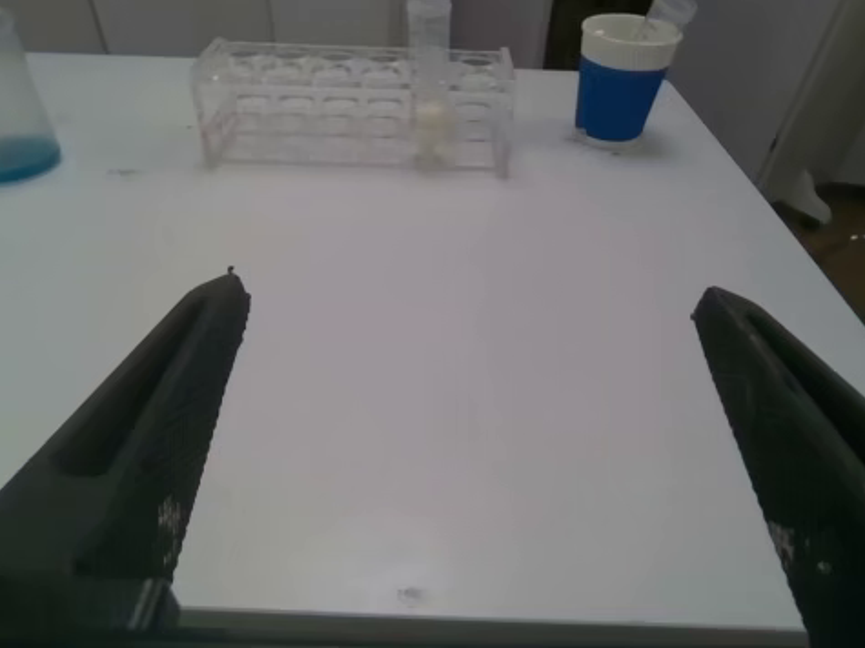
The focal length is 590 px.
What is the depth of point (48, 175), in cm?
45.1
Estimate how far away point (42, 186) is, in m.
0.437
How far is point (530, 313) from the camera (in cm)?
34.3
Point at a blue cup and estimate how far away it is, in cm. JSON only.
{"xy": [627, 59], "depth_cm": 45.0}
